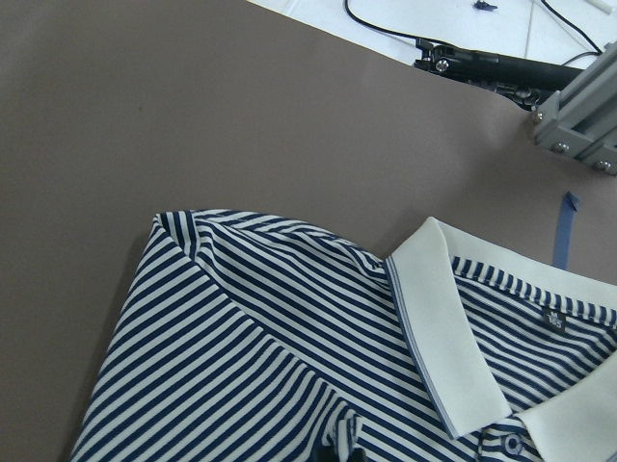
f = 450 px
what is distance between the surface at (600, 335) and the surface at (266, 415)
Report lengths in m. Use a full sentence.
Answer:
The surface at (266, 415) lies at a distance from the surface at (600, 335) of about 0.200 metres.
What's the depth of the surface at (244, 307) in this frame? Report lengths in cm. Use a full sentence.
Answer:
From where the picture was taken, the surface at (244, 307) is about 23.3 centimetres away.
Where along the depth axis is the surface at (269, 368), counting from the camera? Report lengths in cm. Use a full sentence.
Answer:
The depth of the surface at (269, 368) is 21.0 centimetres.
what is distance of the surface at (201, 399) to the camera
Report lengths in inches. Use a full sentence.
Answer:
The surface at (201, 399) has a depth from the camera of 7.9 inches.
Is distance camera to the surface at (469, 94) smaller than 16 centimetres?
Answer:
No.
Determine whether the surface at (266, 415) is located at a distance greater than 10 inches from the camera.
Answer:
No.
